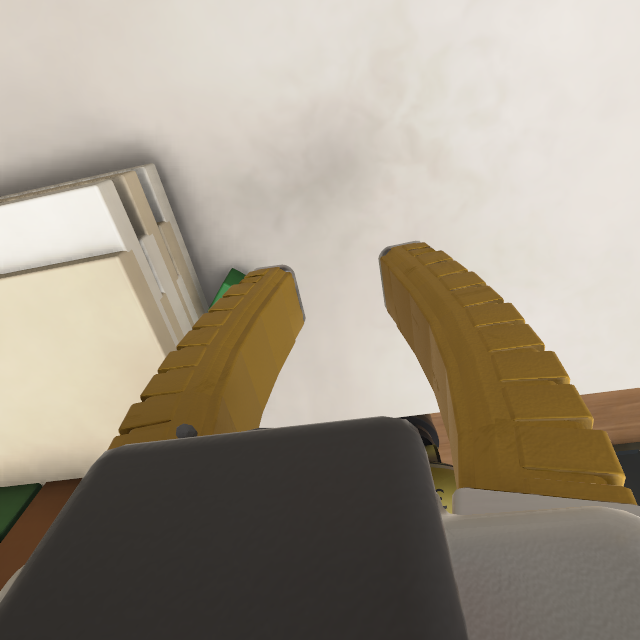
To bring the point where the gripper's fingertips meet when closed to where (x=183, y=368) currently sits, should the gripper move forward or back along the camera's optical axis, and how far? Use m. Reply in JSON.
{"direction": "back", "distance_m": 0.059}

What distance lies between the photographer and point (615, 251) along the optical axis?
0.336 meters

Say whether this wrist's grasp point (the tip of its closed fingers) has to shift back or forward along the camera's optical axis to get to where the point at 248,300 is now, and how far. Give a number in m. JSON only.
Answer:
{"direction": "back", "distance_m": 0.028}

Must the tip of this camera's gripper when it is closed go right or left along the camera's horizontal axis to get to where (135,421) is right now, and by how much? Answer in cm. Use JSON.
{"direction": "left", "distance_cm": 5.1}

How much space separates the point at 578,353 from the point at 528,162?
0.197 meters

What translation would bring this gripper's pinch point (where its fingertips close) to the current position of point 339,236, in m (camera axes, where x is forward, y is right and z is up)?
(0.169, 0.008, 0.058)

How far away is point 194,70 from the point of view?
28.2cm

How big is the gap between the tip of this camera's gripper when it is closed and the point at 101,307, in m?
0.173

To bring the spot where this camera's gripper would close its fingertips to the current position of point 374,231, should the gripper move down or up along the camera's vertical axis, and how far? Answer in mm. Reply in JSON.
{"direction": "up", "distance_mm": 61}

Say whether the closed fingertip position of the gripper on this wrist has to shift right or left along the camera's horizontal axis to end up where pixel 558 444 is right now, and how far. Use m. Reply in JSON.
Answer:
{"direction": "right", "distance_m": 0.030}

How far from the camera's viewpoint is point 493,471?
0.210 ft

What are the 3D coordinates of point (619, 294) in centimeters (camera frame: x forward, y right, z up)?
(35.5, 26.7, 2.3)

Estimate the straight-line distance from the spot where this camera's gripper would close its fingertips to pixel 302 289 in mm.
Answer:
197

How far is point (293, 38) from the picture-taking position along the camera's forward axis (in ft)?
0.888

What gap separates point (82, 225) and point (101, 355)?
0.291 feet

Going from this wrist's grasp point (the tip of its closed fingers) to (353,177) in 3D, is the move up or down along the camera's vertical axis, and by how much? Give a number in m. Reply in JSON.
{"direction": "up", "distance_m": 0.099}

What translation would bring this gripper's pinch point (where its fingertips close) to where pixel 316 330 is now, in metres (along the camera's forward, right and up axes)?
(0.216, -0.012, -0.023)

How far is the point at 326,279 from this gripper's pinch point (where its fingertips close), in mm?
191

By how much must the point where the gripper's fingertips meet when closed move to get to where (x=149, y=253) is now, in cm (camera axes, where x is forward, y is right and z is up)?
(10.7, -12.6, 3.3)

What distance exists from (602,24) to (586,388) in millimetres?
314
